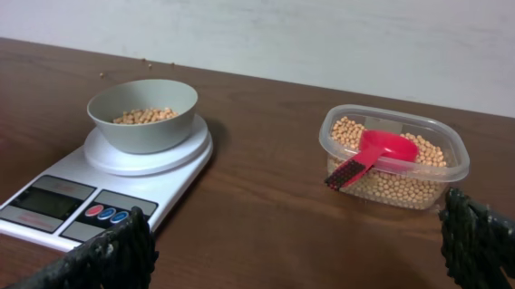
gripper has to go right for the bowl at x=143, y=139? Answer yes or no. No.
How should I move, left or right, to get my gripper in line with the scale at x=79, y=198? For the scale at x=79, y=198, it's left.
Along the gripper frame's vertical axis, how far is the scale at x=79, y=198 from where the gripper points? It's 4.7in down.
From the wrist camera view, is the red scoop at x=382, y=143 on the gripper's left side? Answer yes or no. No.
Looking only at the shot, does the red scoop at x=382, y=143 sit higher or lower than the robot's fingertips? In the shot, the red scoop at x=382, y=143 appears higher than the robot's fingertips.
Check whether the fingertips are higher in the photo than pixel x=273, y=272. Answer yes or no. Yes.
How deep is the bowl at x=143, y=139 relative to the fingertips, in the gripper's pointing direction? 8.0in ahead.
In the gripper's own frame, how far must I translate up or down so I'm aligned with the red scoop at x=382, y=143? It's 3.2in down in the gripper's frame.
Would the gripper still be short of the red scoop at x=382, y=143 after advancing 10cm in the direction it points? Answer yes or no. Yes.
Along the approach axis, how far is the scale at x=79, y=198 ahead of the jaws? 6.4in ahead.
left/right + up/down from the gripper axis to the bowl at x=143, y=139 It's 6.1in left and 2.8in down in the gripper's frame.
